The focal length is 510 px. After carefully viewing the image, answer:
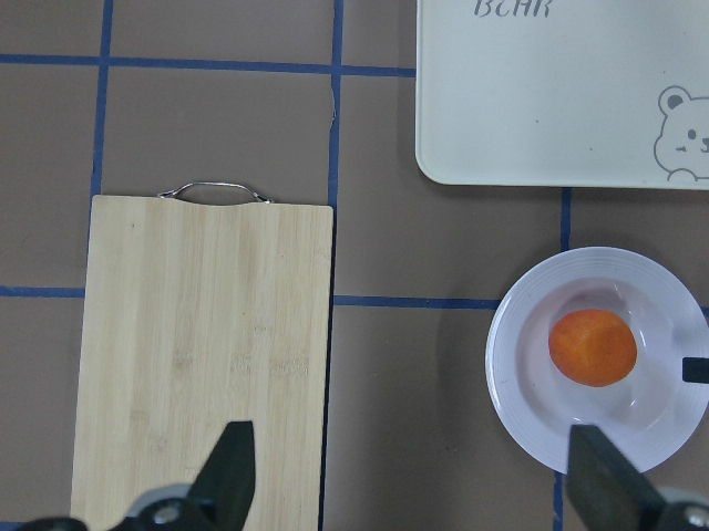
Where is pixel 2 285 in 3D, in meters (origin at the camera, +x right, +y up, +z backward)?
(-0.363, -0.022, -0.519)

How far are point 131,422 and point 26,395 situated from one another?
11.2 cm

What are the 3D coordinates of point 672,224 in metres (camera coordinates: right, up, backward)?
(0.326, 0.042, -0.531)

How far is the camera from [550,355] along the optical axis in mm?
504

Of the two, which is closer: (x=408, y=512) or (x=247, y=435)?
(x=247, y=435)

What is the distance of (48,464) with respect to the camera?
512 millimetres

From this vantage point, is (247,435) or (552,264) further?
(552,264)

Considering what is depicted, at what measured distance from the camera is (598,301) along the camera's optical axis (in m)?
0.52

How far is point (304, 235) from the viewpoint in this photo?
0.52 metres

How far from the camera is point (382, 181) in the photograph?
1.732ft

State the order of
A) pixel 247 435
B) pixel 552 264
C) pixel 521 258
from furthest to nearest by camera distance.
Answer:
pixel 521 258, pixel 552 264, pixel 247 435

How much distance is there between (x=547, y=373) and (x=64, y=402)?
19.17 inches

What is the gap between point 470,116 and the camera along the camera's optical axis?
52.9 centimetres

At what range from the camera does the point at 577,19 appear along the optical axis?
0.53m

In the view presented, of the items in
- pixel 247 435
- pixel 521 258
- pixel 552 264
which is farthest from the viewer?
pixel 521 258

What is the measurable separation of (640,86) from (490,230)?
219mm

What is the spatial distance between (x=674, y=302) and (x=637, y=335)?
4.8 cm

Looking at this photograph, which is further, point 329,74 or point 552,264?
point 329,74

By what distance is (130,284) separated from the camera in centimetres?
51.5

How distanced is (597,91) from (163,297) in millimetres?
493

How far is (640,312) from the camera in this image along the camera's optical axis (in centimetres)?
51.1

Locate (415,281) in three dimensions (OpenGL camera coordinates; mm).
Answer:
(58, -17, -525)

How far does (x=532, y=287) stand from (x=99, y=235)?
433 mm
